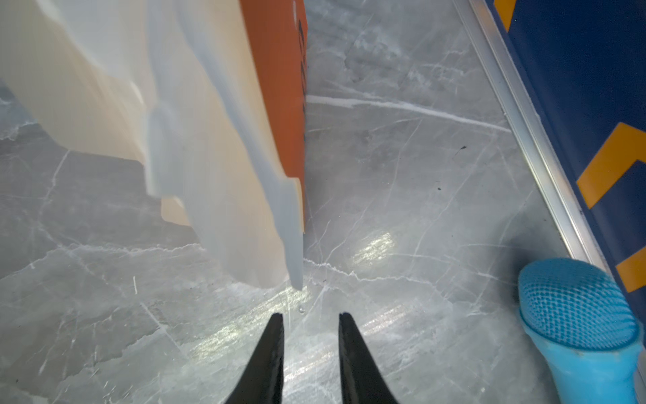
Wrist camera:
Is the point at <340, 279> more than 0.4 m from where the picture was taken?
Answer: no
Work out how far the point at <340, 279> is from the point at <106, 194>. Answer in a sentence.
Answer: My estimate is 0.169 m.
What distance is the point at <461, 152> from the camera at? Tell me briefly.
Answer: Depth: 0.157 m.
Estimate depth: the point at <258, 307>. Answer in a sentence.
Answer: I'd estimate 0.159 m.
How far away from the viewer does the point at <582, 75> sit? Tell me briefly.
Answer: Depth: 0.167 m.
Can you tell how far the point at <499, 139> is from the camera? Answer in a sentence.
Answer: I'd estimate 0.157 m.
